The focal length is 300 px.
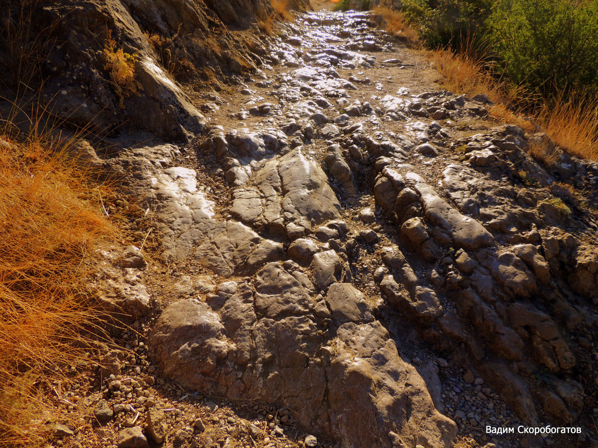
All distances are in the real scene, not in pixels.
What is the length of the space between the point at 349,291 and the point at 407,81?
539 cm

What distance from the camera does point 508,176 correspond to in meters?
3.36

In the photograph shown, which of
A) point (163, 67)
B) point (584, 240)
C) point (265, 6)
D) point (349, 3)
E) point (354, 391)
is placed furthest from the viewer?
point (349, 3)

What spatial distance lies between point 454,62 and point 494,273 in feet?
16.9

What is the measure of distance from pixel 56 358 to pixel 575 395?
358 cm

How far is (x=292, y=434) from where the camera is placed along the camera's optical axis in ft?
6.20

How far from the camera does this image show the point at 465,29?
23.9 ft

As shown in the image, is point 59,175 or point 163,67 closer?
point 59,175

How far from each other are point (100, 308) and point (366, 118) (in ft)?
13.6

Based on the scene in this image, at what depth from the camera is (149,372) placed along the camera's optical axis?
2.00 metres

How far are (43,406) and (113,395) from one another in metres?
0.33

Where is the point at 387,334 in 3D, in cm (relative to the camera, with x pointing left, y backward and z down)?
(-70, -237, 87)

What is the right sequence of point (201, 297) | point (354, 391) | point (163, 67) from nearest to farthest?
1. point (354, 391)
2. point (201, 297)
3. point (163, 67)

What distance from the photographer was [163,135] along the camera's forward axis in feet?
11.8

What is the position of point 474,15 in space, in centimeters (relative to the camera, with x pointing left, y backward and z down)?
(-422, -723, -502)

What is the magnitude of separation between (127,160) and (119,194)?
1.47ft

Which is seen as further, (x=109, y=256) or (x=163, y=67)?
(x=163, y=67)

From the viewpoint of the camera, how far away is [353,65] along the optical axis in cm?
695

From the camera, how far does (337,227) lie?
9.62 feet

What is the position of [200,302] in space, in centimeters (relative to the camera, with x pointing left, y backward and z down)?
(75, -229, 60)

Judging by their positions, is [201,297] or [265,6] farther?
[265,6]

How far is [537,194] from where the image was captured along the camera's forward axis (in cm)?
321

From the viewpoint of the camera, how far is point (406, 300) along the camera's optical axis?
2.60 m
